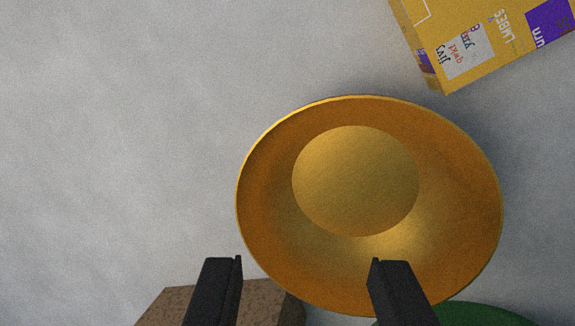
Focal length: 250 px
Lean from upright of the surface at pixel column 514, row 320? ~16 degrees
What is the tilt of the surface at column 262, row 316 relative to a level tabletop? ~90 degrees
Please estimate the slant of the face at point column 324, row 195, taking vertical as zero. ~90 degrees
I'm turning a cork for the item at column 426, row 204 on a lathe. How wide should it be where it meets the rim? ~15.0 centimetres
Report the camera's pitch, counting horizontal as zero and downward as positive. ~64 degrees
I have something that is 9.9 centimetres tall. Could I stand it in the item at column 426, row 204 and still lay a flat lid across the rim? No
